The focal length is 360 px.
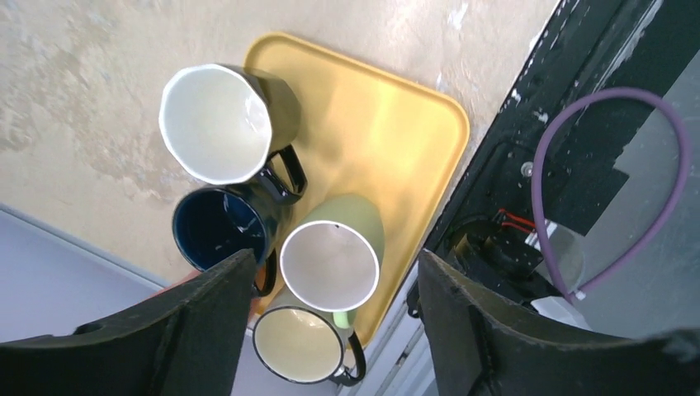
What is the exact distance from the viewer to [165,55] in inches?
13.94

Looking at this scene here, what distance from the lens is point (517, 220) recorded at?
0.34 meters

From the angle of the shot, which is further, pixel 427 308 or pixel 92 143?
pixel 92 143

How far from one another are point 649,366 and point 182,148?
27.7 centimetres

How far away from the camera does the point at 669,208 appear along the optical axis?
0.31 meters

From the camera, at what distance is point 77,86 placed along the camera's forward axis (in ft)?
1.25

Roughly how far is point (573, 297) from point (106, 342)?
15.52 inches

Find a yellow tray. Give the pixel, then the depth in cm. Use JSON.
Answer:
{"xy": [388, 124], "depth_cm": 33.7}

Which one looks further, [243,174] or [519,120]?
[519,120]

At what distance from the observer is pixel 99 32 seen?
14.08 inches

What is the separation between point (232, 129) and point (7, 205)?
41.3 centimetres

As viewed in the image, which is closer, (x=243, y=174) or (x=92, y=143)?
(x=243, y=174)

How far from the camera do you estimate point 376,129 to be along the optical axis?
0.34m

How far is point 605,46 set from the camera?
0.934ft

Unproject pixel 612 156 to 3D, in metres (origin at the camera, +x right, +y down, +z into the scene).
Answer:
(0.225, -0.039, 0.308)

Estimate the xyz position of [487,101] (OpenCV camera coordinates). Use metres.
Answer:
(0.119, -0.089, 0.318)

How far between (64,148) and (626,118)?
58.1 cm

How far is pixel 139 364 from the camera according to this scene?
2.66 inches
